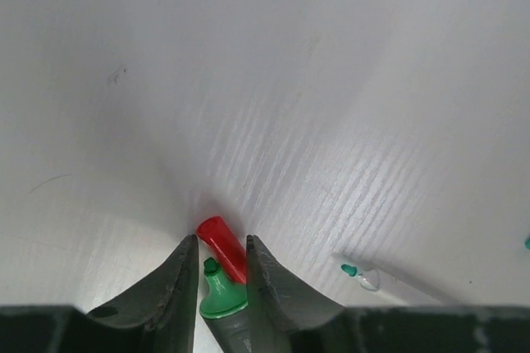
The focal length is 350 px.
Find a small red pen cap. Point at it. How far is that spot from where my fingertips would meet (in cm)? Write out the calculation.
Where the fingertips would meet: pixel (222, 240), depth ≈ 14.9 cm
Small red pen cap: pixel (215, 233), depth ≈ 14.3 cm
Forward = object depth - fingertip depth = 14.3 - 14.9 = -0.6 cm
Right of the fingertips ≈ -0.3 cm
Down from the fingertips ≈ -0.3 cm
Distance = sqrt(forward^2 + right^2 + down^2) = sqrt((-0.6)^2 + (-0.3)^2 + (-0.3)^2) = 0.7 cm
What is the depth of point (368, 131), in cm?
14.0
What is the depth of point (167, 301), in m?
0.079
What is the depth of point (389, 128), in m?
0.141
